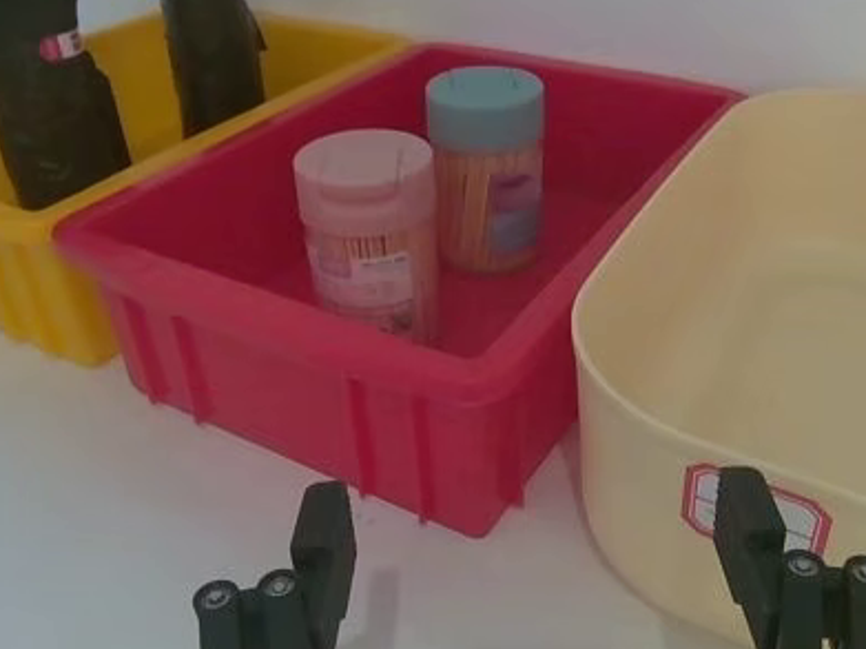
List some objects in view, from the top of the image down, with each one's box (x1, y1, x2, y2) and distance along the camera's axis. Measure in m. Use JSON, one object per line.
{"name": "red plastic bin", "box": [55, 44, 740, 536], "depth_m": 0.342}
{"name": "pink lidded jar", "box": [292, 128, 439, 343], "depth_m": 0.289}

